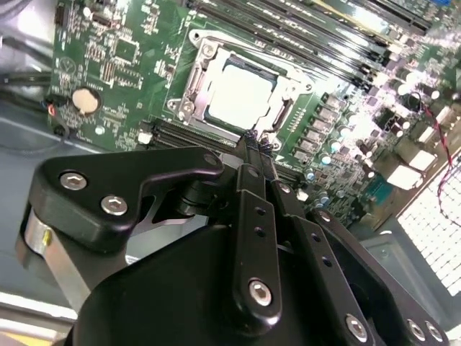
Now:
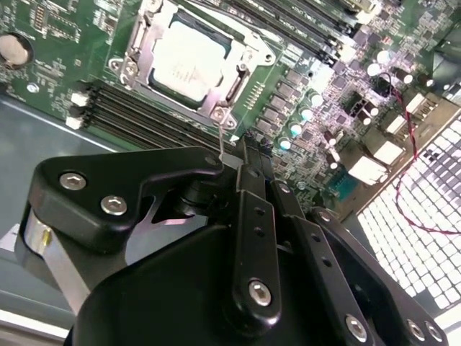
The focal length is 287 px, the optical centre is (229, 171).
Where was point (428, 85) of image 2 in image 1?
[453, 98]
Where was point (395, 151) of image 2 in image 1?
[428, 157]
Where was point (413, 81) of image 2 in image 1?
[439, 96]
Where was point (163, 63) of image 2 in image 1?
[217, 100]
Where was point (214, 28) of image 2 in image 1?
[261, 67]
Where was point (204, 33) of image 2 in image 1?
[253, 72]
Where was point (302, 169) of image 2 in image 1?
[340, 179]
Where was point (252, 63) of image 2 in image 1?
[295, 92]
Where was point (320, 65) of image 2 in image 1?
[354, 89]
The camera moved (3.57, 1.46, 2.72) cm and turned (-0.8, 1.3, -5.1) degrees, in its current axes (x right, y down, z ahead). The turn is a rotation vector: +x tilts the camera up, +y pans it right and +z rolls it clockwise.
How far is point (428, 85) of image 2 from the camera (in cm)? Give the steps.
Match in image 1: (453, 98)
Lens distortion: small
With the camera's turn undone = (453, 98) rotated by (0.8, -1.3, 5.1) degrees = (449, 115)
Parallax in y = 115 - 85 = 30 px
Pixels from centre = 115 - 171 = -56 px
Depth = (focal length * move down - pixels from centre * move ahead) / parallax = (287 * 1.46 - (-56) * 2.72) / 30 = (419.02 - (-152.32)) / 30 = 571.34 / 30 = 19.0 cm
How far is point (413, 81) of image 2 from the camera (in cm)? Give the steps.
Match in image 1: (439, 96)
Lens distortion: small
With the camera's turn undone = (439, 96) rotated by (0.8, -1.3, 5.1) degrees = (436, 111)
Parallax in y = 111 - 81 = 30 px
Pixels from centre = 111 - 171 = -60 px
Depth = (focal length * move down - pixels from centre * move ahead) / parallax = (287 * 1.46 - (-60) * 2.72) / 30 = (419.02 - (-163.2)) / 30 = 582.22 / 30 = 19.4 cm
